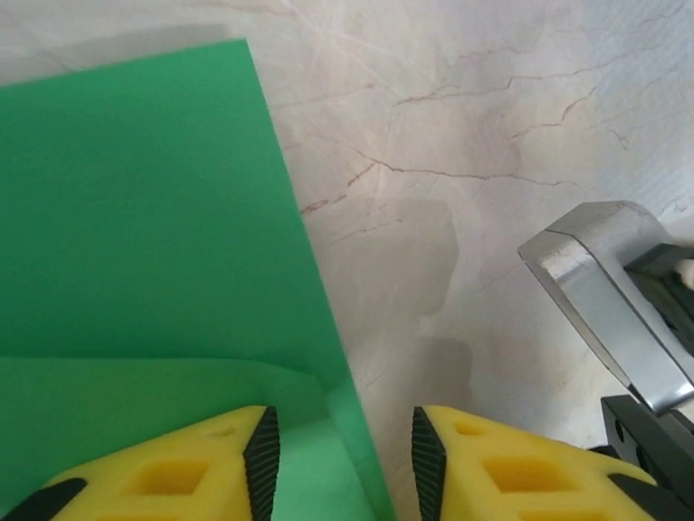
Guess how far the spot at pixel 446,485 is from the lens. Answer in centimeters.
The camera is 7.0 cm from the spot at pixel 446,485.
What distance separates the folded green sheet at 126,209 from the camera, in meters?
About 0.074 m from the camera.
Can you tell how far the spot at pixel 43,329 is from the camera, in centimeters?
It's roughly 6.9 cm from the lens.
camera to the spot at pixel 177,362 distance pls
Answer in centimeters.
That's 8.2 cm.
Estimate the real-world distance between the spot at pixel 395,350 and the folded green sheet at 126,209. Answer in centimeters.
It's about 7.6 cm.
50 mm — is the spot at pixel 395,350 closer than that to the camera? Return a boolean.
false
